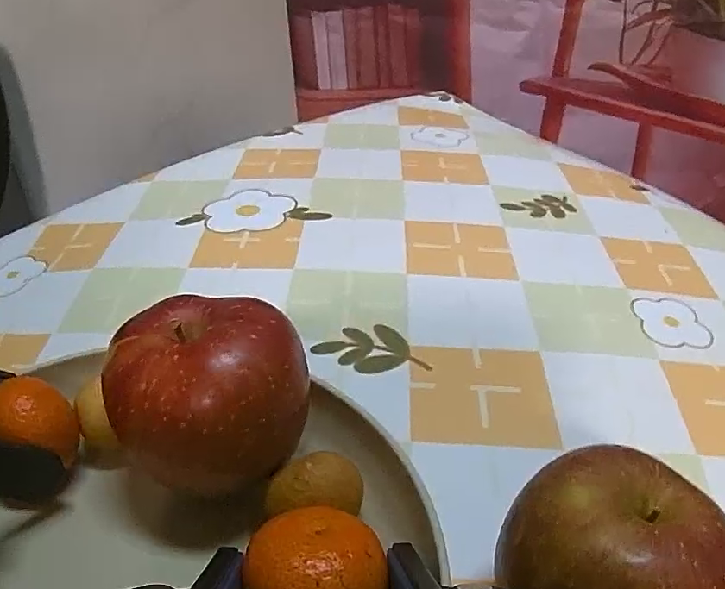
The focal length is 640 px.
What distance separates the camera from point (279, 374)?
0.171 meters

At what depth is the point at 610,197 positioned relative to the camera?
0.400 m

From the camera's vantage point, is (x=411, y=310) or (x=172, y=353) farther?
(x=411, y=310)

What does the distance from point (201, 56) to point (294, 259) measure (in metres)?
0.867

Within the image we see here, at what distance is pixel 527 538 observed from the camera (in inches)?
5.38

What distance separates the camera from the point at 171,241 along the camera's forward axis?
1.150ft

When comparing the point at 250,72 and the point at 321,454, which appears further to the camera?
the point at 250,72

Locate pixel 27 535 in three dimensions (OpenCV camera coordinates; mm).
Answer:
(-112, 77, 182)

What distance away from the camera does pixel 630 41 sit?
2.306ft

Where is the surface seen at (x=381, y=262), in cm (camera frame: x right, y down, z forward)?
(0.9, -1.6, 32.6)

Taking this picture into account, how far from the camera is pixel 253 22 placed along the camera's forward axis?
1.019m

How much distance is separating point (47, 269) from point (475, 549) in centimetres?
27.6

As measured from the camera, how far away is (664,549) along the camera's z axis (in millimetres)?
122

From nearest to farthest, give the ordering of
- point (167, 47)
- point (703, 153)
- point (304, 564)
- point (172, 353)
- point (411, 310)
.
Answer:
point (304, 564) → point (172, 353) → point (411, 310) → point (703, 153) → point (167, 47)

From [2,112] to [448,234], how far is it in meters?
1.022

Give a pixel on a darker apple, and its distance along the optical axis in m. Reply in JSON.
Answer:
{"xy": [622, 541], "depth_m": 0.124}

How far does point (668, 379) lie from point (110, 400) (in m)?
0.218

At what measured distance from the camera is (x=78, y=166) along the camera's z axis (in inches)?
46.63
